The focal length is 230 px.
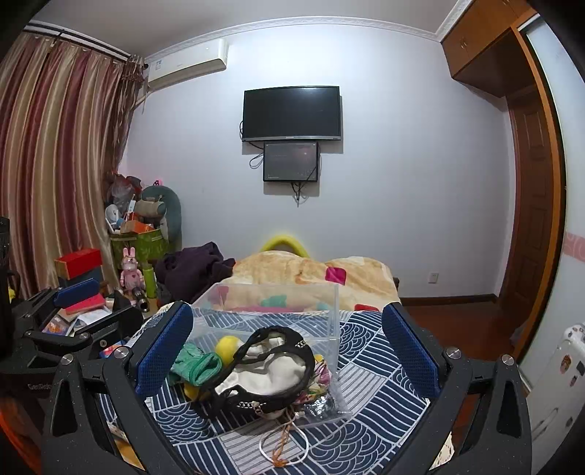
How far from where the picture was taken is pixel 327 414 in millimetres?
190

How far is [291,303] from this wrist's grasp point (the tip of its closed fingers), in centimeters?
32.5

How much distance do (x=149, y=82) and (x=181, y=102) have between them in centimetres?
49.2

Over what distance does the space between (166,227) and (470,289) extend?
2.75 metres

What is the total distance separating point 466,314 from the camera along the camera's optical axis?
1428mm

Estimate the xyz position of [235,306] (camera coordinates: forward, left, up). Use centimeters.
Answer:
(46.8, 10.8, -13.7)

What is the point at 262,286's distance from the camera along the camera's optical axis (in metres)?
0.44

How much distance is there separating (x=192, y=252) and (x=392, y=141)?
152.7 centimetres

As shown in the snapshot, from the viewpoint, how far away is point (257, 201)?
5.593 ft

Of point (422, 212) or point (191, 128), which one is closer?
point (422, 212)

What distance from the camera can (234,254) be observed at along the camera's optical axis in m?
1.83

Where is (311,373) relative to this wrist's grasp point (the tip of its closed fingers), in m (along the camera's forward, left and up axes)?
(0.091, -0.027, -0.109)

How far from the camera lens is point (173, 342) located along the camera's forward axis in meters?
0.09

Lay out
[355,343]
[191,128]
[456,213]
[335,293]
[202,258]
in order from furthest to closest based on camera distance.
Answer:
[191,128] > [456,213] > [202,258] > [335,293] > [355,343]

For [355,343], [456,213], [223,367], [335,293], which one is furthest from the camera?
[456,213]

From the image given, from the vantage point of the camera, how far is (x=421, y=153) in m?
1.41

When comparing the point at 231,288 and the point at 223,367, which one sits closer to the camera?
the point at 223,367

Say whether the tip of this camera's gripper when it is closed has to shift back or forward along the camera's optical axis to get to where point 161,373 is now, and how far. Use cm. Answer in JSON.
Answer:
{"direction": "back", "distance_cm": 5.5}

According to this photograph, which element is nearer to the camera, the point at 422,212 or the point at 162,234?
the point at 422,212

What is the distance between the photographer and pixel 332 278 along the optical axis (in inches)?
33.69

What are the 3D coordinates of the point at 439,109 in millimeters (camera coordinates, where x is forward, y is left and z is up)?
(1286, -1253, 1087)

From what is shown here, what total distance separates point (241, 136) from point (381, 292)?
148.0 cm

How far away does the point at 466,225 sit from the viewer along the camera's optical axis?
4.765ft

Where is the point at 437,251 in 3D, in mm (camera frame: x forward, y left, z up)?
(1549, -1235, -71)

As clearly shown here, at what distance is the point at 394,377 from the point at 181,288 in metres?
0.78

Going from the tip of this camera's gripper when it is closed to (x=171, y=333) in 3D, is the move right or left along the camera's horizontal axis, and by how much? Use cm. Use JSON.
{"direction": "left", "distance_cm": 5.3}

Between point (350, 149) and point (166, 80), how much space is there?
183.0 centimetres
